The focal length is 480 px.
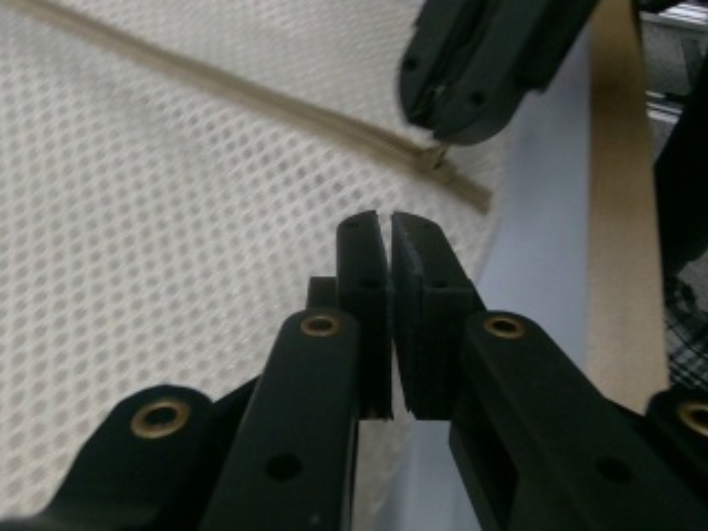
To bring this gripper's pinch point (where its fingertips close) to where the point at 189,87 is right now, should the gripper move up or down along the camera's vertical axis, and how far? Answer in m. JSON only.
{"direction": "up", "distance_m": 0.051}

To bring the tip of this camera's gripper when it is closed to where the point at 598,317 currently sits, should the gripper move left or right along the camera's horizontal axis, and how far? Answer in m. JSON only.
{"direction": "right", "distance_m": 0.064}

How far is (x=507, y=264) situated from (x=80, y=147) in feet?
0.377

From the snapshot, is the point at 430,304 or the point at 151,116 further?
the point at 151,116

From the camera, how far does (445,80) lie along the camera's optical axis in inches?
4.14

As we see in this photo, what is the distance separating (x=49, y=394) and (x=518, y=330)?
0.291 feet

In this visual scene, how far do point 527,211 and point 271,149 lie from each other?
0.075 meters

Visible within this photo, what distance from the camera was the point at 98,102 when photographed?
127 mm

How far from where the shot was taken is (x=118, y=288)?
0.106m

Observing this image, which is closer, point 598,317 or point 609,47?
point 598,317

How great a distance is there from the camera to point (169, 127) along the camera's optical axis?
126 mm

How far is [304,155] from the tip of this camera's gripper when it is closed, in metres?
0.040

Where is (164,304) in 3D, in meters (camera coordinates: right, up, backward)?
(-0.042, -0.009, -0.105)

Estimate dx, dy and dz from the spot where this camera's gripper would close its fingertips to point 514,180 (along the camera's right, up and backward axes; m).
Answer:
(0.039, 0.028, -0.033)

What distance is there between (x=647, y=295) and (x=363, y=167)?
0.329 feet

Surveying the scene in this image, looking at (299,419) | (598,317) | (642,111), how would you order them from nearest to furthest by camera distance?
(299,419)
(598,317)
(642,111)

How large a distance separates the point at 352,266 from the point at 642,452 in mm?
47

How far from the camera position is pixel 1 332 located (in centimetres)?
9.8

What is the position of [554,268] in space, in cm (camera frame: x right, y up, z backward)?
(5.5, -0.1, -13.1)

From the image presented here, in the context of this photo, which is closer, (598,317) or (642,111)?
(598,317)

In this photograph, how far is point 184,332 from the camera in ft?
0.337

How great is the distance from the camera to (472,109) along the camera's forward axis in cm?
9.9

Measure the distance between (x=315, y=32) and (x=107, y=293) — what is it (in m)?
0.103

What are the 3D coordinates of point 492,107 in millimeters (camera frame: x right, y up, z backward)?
(29, 33, -100)

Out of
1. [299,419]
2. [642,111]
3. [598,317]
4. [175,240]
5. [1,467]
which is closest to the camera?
[299,419]

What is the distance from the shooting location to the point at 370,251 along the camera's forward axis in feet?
0.277

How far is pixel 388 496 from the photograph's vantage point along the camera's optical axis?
0.096 meters
